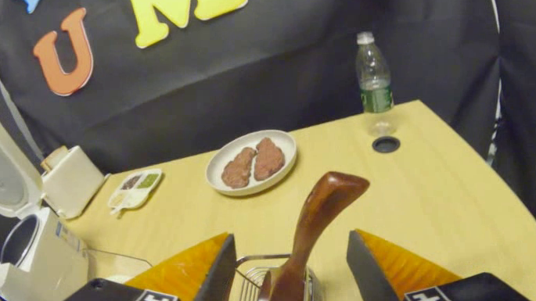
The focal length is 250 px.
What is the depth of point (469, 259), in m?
0.19
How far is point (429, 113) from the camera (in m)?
0.48
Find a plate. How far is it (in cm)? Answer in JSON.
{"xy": [279, 136], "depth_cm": 55.4}
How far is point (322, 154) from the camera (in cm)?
48.2
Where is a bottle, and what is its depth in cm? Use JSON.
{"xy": [369, 62], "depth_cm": 40.9}
